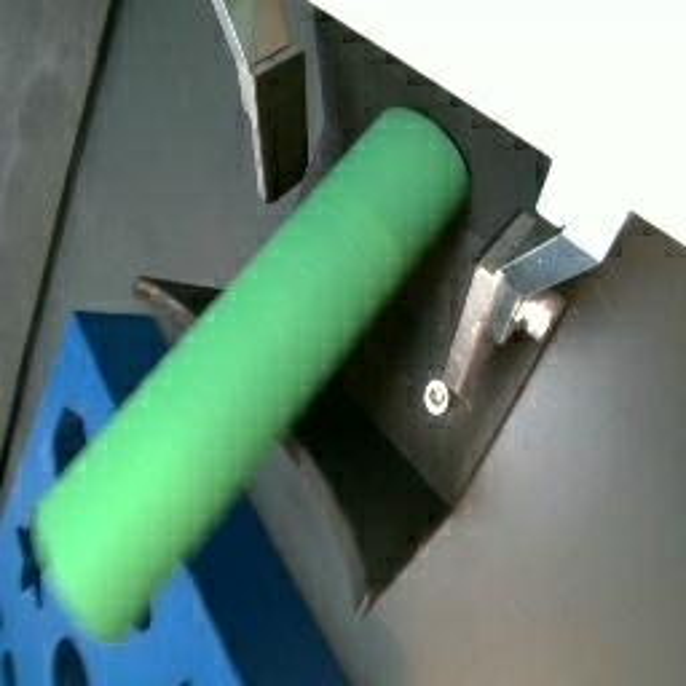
I'd like the distance from the camera to the spot at column 542, row 376. Reply in plain English.
From where the picture was taken, the spot at column 542, row 376 is about 152 millimetres away.
I'd like the distance from the camera to the spot at column 443, row 103. Reply in plain English.
From where the picture was taken, the spot at column 443, row 103 is about 138 millimetres away.
I'd like the distance from the camera to the spot at column 464, row 245. Reply in plain English.
From where the picture was taken, the spot at column 464, row 245 is about 160 millimetres away.
I'd like the distance from the camera to the spot at column 373, row 582. Reply in plain English.
From where the picture was taken, the spot at column 373, row 582 is about 109 millimetres away.
